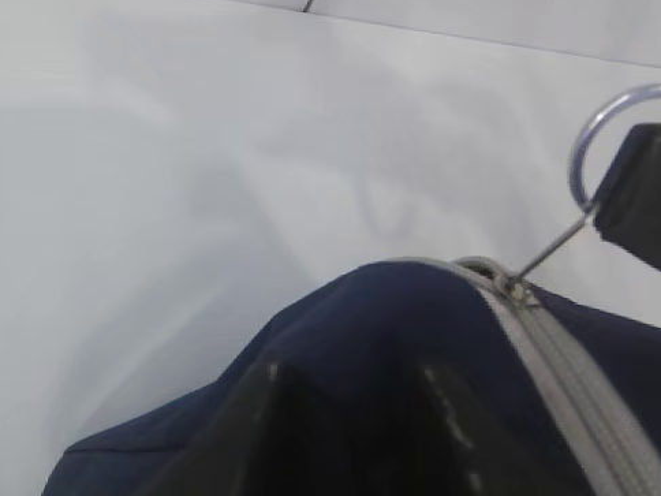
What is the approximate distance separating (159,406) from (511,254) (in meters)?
0.25

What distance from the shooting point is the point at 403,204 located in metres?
0.42

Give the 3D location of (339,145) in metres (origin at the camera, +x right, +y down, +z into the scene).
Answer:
(0.006, -0.064, 0.415)

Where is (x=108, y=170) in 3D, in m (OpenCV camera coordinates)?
(-0.112, -0.039, 0.340)

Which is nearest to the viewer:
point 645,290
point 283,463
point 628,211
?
point 283,463

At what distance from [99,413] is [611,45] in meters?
0.50

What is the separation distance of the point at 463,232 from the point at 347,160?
0.09m

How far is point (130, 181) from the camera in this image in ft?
1.12

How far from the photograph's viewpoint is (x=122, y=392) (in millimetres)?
292

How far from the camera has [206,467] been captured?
83 mm

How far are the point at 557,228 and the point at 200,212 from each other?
25.4 cm

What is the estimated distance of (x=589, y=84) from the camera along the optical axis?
22.22 inches

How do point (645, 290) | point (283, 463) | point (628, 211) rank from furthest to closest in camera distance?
point (645, 290) > point (628, 211) > point (283, 463)

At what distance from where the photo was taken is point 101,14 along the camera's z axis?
15.04 inches

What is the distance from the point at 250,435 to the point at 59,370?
22.4 centimetres

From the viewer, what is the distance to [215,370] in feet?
1.03

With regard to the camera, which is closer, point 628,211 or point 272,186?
point 628,211

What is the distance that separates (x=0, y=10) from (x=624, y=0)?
1.409 feet

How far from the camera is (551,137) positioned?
0.51 metres

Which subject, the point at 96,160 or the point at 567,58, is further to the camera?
the point at 567,58

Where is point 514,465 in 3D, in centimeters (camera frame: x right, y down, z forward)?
(2.3, 2.7, 8.4)

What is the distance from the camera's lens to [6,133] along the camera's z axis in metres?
0.33

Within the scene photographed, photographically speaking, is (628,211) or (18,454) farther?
(18,454)
